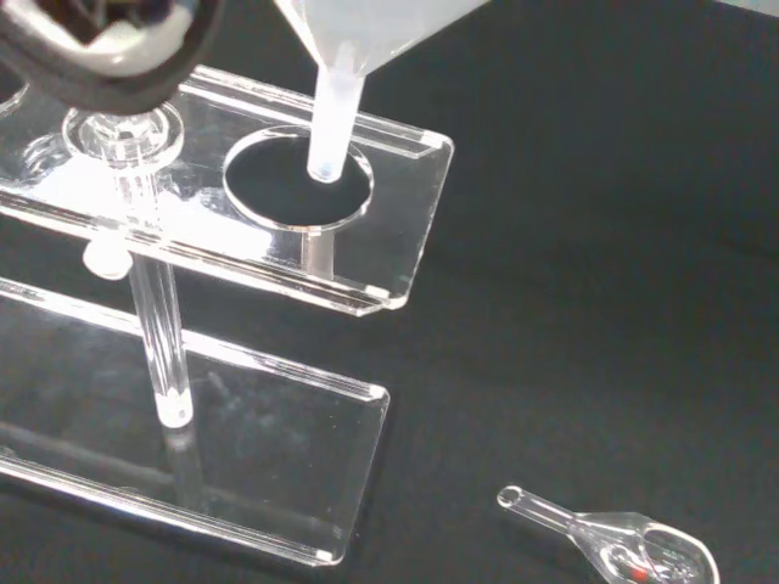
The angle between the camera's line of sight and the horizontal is 51°.
